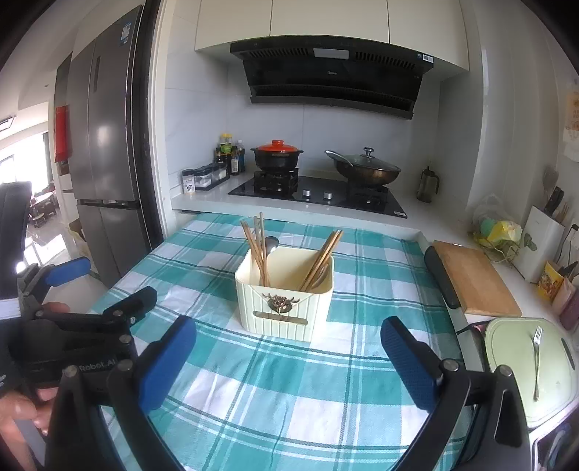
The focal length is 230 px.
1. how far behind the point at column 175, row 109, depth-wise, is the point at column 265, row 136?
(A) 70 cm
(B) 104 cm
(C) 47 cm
C
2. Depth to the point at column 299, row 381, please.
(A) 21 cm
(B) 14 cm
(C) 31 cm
C
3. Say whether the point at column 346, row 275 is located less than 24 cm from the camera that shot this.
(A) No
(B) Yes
A
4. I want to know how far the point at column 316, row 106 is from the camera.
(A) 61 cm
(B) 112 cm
B
